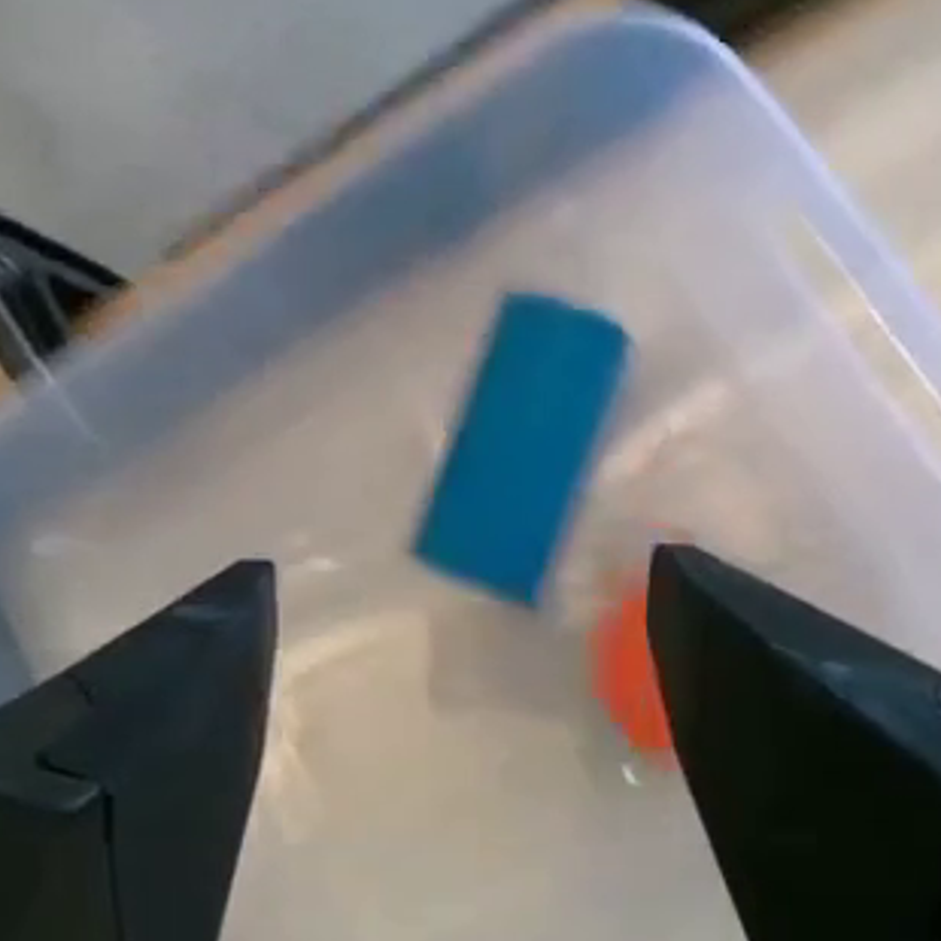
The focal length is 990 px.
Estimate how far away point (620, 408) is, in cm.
21.9
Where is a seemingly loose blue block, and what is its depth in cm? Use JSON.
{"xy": [517, 444], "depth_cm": 21.3}
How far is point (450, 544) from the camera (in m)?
0.218
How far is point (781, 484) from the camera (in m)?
0.208
